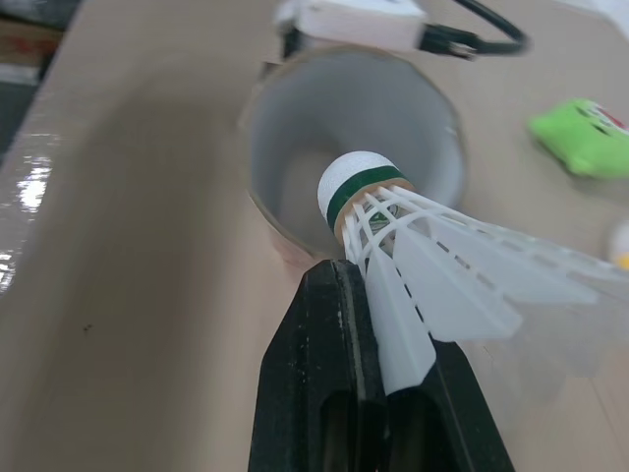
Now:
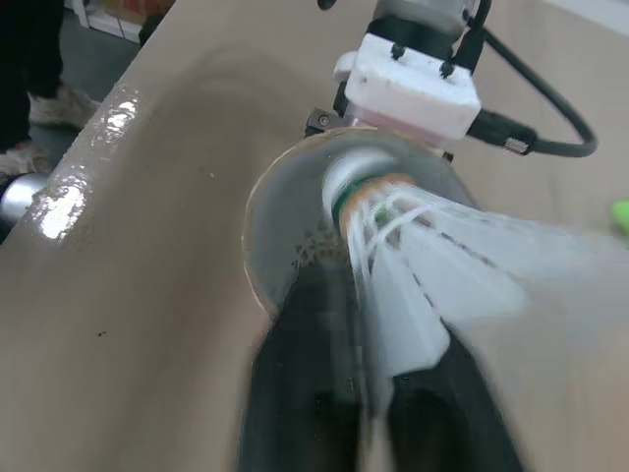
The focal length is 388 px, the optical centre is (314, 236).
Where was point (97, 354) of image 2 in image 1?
[98, 353]
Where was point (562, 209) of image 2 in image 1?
[495, 135]
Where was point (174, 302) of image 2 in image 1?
[163, 287]
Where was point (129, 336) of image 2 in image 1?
[126, 329]
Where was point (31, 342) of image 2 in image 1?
[23, 359]
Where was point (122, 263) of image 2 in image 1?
[98, 262]
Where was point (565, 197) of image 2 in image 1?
[494, 124]
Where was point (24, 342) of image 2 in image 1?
[14, 361]
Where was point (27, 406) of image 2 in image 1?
[37, 421]
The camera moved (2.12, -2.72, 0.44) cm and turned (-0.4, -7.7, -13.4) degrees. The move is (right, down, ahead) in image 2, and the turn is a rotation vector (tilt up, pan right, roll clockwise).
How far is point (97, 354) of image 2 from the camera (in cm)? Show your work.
In image 1: (98, 353)
Lens distortion: small
Without the rotation = (98, 353) rotated by (0.4, 7.7, 13.4) degrees = (143, 299)
Parallax in y = 299 - 354 = -55 px
Pixels from centre = 299 - 236 = 63 px
Depth = (focal length · move down - pixels from centre · move ahead) / parallax = (388 · (-2.72) - 63 · 0.44) / (-55) = (-1055.36 - 27.72) / (-55) = -1083.08 / (-55) = 19.7 cm
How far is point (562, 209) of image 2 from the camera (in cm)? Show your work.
In image 1: (495, 135)
Lens distortion: small
Without the rotation = (495, 135) rotated by (0.4, 7.7, 13.4) degrees = (584, 179)
Parallax in y = 179 - 209 = -30 px
Pixels from centre = 179 - 236 = -57 px
Depth = (focal length · move down - pixels from centre · move ahead) / parallax = (388 · (-2.72) - (-57) · 0.44) / (-30) = (-1055.36 - (-25.08)) / (-30) = -1030.28 / (-30) = 34.3 cm
